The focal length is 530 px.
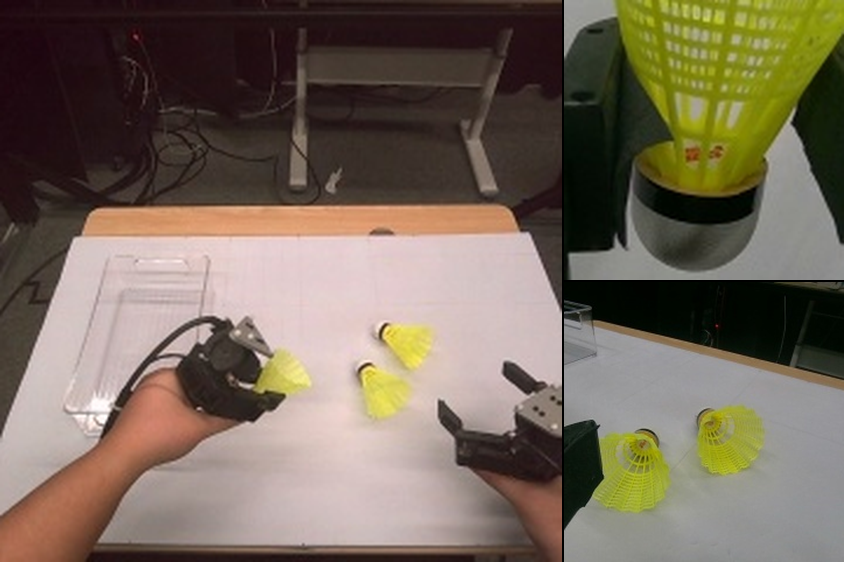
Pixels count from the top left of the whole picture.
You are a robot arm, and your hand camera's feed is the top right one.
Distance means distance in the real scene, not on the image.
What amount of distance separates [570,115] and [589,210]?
16 millimetres

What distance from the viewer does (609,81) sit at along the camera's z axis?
0.280 ft

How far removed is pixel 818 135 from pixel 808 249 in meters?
0.100

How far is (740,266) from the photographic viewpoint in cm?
19.1

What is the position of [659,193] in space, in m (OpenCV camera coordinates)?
(-0.008, 0.010, 0.097)

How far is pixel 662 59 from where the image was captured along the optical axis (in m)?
0.082

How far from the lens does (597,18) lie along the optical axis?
200 mm

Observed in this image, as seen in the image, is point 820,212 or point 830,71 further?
point 820,212

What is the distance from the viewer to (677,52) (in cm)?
7.9

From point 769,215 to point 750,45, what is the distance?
0.126 metres

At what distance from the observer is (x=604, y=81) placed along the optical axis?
84 millimetres

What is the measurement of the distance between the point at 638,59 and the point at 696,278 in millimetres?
119

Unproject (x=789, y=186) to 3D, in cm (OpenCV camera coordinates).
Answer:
(3.1, 1.7, 19.7)

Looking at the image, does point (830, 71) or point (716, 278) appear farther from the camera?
point (716, 278)

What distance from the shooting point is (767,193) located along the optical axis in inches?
7.71

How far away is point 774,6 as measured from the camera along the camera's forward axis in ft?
0.238

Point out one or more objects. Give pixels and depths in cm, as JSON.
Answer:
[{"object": "shuttlecock", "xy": [735, 11], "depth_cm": 7.3}]

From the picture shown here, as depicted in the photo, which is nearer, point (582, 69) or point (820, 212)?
point (582, 69)
